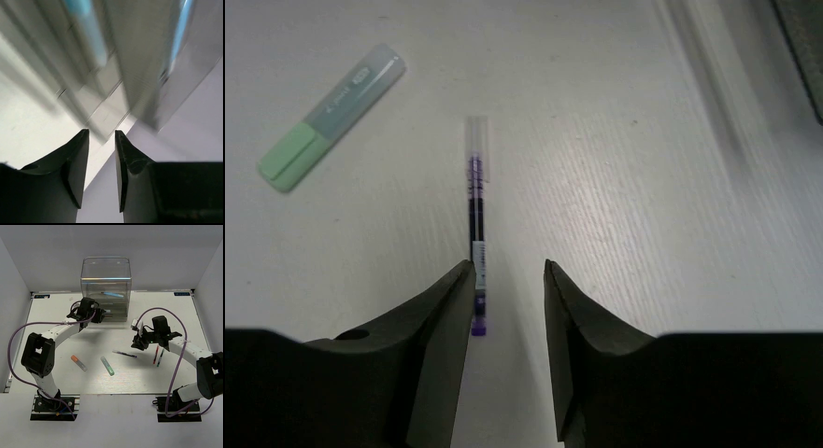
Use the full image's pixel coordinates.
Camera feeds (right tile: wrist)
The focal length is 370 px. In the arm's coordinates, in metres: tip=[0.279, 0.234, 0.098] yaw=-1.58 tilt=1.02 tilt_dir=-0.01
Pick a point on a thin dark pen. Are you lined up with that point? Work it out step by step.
Thin dark pen: at (477, 233)
Where the gripper would land if it went straight down: (514, 273)
Offset right in the image ≈ -0.024 m
Offset up in the image ≈ 0.026 m
Image right, in the arm's axes = (cos(yaw), sin(yaw)) = (cos(-1.58), sin(-1.58)) = (-0.009, -1.000)
Image up, in the arm's axes = (-sin(yaw), cos(yaw)) = (1.000, -0.009)
Move = offset right × image right + offset up × image up = -0.024 × (-0.009, -1.000) + 0.026 × (1.000, -0.009) = (0.026, 0.024) m
Goal = tip + move = (0.279, 0.234) + (0.026, 0.024) = (0.305, 0.258) m
Length of the move = √(0.026² + 0.024²) = 0.035 m
Lined up (within 0.02 m)? 0.035 ≥ 0.02, so no
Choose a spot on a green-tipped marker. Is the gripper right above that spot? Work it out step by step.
Green-tipped marker: at (328, 117)
Where the gripper would land if it went straight down: (514, 273)
Offset right in the image ≈ -0.121 m
Offset up in the image ≈ 0.099 m
Image right, in the arm's axes = (cos(yaw), sin(yaw)) = (cos(-1.58), sin(-1.58)) = (-0.009, -1.000)
Image up, in the arm's axes = (-sin(yaw), cos(yaw)) = (1.000, -0.009)
Move = offset right × image right + offset up × image up = -0.121 × (-0.009, -1.000) + 0.099 × (1.000, -0.009) = (0.100, 0.120) m
Goal = tip + move = (0.279, 0.234) + (0.100, 0.120) = (0.379, 0.354) m
Length of the move = √(0.100² + 0.120²) = 0.156 m
Lined up (within 0.02 m)? 0.156 ≥ 0.02, so no
